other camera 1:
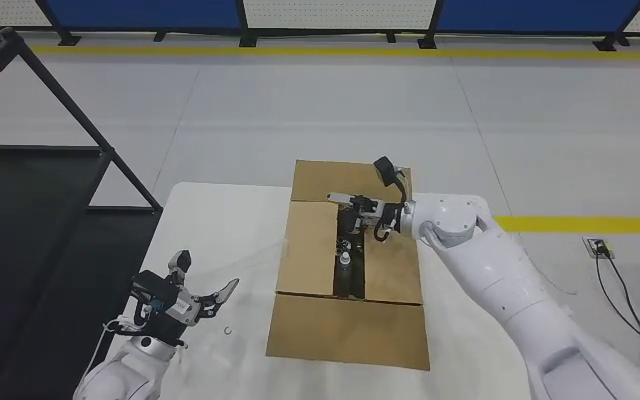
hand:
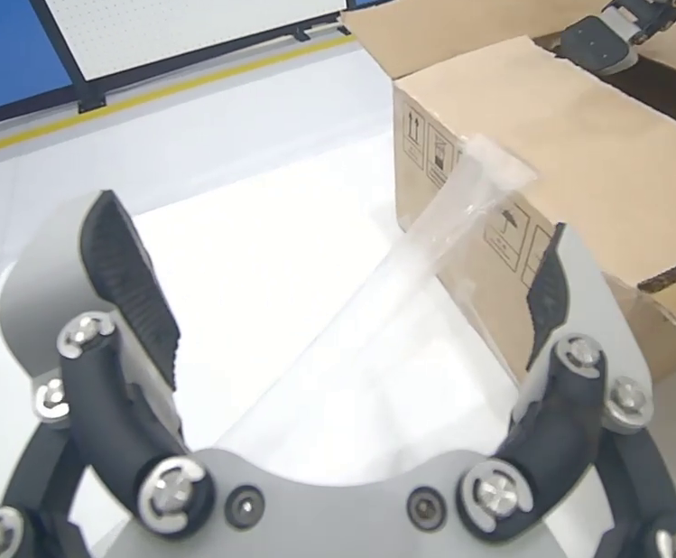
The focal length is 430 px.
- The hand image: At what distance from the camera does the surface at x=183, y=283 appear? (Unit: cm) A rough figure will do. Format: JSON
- {"result_cm": 43}
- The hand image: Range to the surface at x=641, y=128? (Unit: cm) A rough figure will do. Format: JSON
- {"result_cm": 24}
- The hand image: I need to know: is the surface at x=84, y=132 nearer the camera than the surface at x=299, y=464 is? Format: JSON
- {"result": false}
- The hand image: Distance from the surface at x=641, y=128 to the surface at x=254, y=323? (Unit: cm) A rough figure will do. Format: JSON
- {"result_cm": 32}
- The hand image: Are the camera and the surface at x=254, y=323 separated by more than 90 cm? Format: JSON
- {"result": false}
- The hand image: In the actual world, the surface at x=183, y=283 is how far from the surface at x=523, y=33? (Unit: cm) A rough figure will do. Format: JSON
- {"result_cm": 39}
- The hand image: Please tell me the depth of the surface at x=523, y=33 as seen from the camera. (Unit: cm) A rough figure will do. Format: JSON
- {"result_cm": 34}
